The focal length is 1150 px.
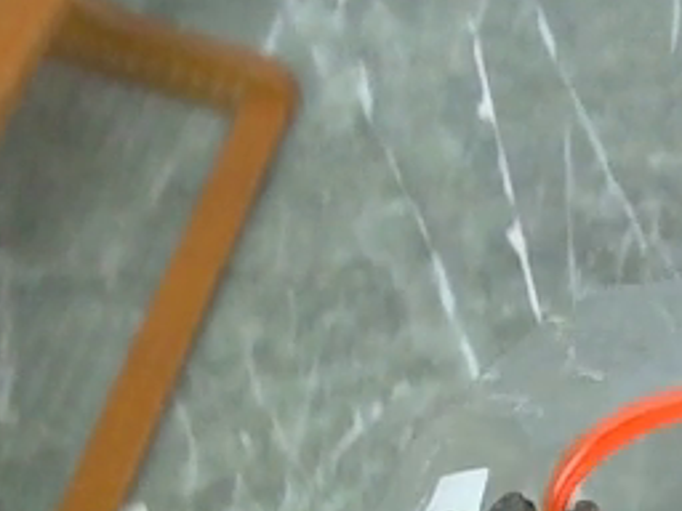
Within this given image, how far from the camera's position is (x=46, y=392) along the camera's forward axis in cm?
50.0

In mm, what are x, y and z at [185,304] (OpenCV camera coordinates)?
(-61, 22, 497)

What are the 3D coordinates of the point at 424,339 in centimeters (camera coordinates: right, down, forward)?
(3.8, 3.7, 51.4)

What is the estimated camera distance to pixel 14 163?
1.815ft

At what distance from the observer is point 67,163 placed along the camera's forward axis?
55.4 centimetres

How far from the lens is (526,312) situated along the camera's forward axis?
52.1 centimetres

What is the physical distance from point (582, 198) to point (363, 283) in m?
0.11

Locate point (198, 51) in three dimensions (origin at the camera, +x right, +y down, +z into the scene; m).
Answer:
(-0.059, -0.089, 0.549)

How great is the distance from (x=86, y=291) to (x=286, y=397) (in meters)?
0.10

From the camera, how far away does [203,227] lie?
20.27 inches

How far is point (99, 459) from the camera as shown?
0.47m

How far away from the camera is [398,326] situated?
1.697ft

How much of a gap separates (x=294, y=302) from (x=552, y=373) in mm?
118

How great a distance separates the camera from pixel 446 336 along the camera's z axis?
1.688 feet

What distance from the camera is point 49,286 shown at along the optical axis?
52.4cm

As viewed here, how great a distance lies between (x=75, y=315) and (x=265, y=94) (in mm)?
127
